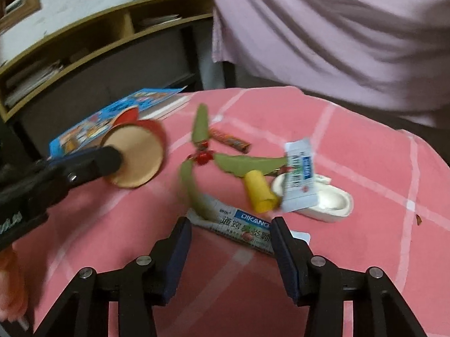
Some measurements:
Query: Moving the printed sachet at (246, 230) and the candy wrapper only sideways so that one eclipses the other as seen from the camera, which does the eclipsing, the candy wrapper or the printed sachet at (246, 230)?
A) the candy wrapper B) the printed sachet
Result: B) the printed sachet
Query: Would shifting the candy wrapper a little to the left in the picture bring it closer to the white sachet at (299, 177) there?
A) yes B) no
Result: B) no
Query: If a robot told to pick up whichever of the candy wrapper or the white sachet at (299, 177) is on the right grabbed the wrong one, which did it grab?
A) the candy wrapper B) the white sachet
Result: A) the candy wrapper
